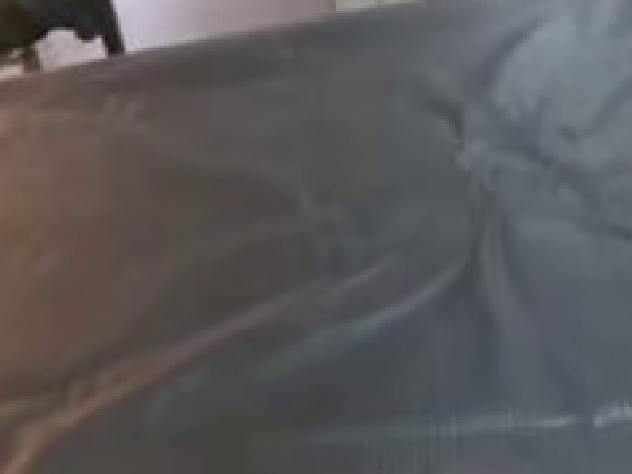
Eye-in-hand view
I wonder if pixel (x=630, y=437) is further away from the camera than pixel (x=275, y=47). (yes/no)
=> No.
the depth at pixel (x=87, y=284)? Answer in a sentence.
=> In camera coordinates, pixel (x=87, y=284) has a depth of 359 millimeters.
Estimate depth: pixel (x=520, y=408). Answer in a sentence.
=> From where the picture was taken, pixel (x=520, y=408) is about 263 millimeters away.
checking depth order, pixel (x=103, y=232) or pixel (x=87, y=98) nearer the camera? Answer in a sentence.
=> In the depth comparison of pixel (x=103, y=232) and pixel (x=87, y=98), the closer one is pixel (x=103, y=232).
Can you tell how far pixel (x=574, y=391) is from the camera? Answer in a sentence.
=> Measured from the camera, pixel (x=574, y=391) is 265 millimeters away.
